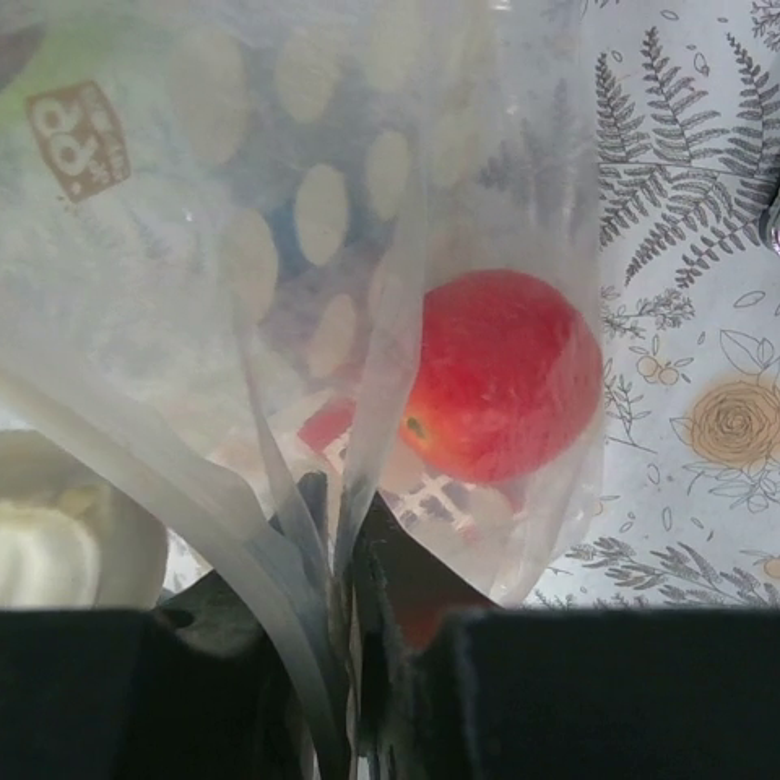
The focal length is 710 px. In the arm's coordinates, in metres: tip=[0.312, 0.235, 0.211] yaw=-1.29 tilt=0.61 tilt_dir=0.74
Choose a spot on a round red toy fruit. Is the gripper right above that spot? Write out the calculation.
Round red toy fruit: pixel (496, 377)
Going straight down, the gripper lands at: (465, 299)
Offset right in the picture ~ 0.024 m
Offset up in the picture ~ -0.008 m
Picture right, in the arm's axes = (cos(yaw), sin(yaw)) = (cos(-1.29), sin(-1.29)) = (0.277, -0.961)
Picture up, in the arm's axes = (-sin(yaw), cos(yaw)) = (0.961, 0.277)
Move = offset right * picture right + offset up * picture up = 0.024 * (0.277, -0.961) + (-0.008) * (0.961, 0.277) = (-0.001, -0.025) m
Target = tip + move = (0.312, 0.235) + (-0.001, -0.025) = (0.311, 0.210) m
Distance to move = sqrt((-0.001)**2 + (-0.025)**2) = 0.025 m
Lined up (within 0.02 m)? 0.025 >= 0.02, so no
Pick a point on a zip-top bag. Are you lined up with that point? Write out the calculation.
Zip-top bag: pixel (325, 244)
Going straight down, the gripper lands at: (465, 299)
Offset right in the picture ~ -0.060 m
Offset up in the picture ~ 0.027 m
Picture right, in the arm's axes = (cos(yaw), sin(yaw)) = (cos(-1.29), sin(-1.29)) = (0.277, -0.961)
Picture up, in the arm's axes = (-sin(yaw), cos(yaw)) = (0.961, 0.277)
Move = offset right * picture right + offset up * picture up = -0.060 * (0.277, -0.961) + 0.027 * (0.961, 0.277) = (0.009, 0.065) m
Target = tip + move = (0.312, 0.235) + (0.009, 0.065) = (0.321, 0.300) m
Distance to move = sqrt(0.009**2 + 0.065**2) = 0.066 m
Lined up (within 0.02 m)? 0.066 >= 0.02, so no
